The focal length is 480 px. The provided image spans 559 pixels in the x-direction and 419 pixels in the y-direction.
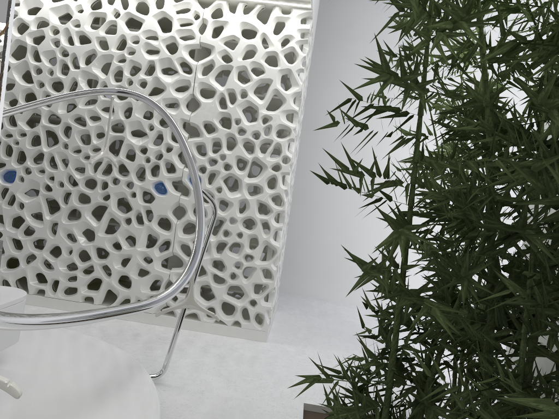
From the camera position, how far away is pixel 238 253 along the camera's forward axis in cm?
458

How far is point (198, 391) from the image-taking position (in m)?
3.30

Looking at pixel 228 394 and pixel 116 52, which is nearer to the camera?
pixel 228 394

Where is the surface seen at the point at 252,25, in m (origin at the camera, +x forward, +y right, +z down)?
(4.48, -0.25, -1.70)

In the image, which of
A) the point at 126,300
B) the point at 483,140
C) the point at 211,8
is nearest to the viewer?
the point at 483,140

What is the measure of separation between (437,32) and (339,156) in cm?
532

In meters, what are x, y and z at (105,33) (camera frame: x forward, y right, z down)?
(4.65, -1.67, -1.69)

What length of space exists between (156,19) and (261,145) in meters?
1.54

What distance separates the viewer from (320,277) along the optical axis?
22.2 feet

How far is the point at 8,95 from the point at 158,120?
1.49 metres

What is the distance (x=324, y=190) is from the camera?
6728 mm

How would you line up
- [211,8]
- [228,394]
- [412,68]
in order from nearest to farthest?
[228,394] → [211,8] → [412,68]

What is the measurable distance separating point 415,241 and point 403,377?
2.11 feet

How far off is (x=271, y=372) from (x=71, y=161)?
2728mm

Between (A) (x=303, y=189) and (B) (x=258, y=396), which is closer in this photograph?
(B) (x=258, y=396)

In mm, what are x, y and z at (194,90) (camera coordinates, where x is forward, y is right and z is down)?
(4526, -794, -1110)

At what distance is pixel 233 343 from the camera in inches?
173

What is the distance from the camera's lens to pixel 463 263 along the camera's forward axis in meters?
1.49

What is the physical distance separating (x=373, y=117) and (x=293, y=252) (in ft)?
7.12

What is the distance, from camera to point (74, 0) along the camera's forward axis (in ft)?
15.4

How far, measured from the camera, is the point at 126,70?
459 centimetres

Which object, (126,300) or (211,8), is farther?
(126,300)

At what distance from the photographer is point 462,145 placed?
2.22 m
